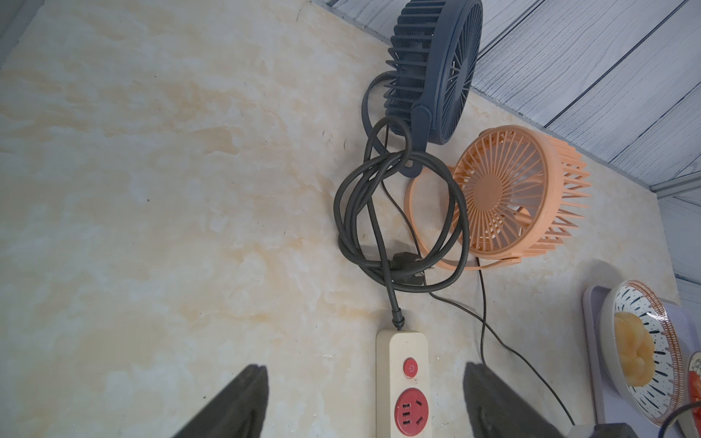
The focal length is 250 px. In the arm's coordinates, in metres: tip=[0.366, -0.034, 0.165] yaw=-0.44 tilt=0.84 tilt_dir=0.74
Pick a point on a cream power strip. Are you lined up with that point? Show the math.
Cream power strip: pixel (402, 377)
Going straight down, the gripper lands at: (295, 335)
Gap right in the picture ≈ 0.099 m
Gap up in the picture ≈ -0.036 m
Picture right, in the arm's axes = (cos(yaw), sin(yaw)) = (cos(-0.44), sin(-0.44)) = (0.905, -0.426)
Picture up, in the arm's axes = (-sin(yaw), cos(yaw)) = (0.426, 0.905)
Move = gap right × picture right + gap up × picture up = 0.099 × (0.905, -0.426) + (-0.036) × (0.426, 0.905) = (0.074, -0.075) m
New position = tip + move = (0.366, -0.034) + (0.074, -0.075) = (0.440, -0.109) m
Distance to move = √(0.074² + (-0.075)²) = 0.105 m
Lined up (within 0.02 m)? 0.105 ≥ 0.02, so no
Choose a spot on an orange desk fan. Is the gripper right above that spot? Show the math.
Orange desk fan: pixel (519, 175)
Going straight down, the gripper lands at: (295, 335)
Gap right in the picture ≈ 0.178 m
Gap up in the picture ≈ 0.134 m
Picture right, in the arm's axes = (cos(yaw), sin(yaw)) = (cos(-0.44), sin(-0.44)) = (0.905, -0.426)
Picture up, in the arm's axes = (-sin(yaw), cos(yaw)) = (0.426, 0.905)
Move = gap right × picture right + gap up × picture up = 0.178 × (0.905, -0.426) + 0.134 × (0.426, 0.905) = (0.218, 0.045) m
New position = tip + move = (0.366, -0.034) + (0.218, 0.045) = (0.584, 0.011) m
Distance to move = √(0.218² + 0.045²) = 0.223 m
Lined up (within 0.02 m)? 0.223 ≥ 0.02, so no
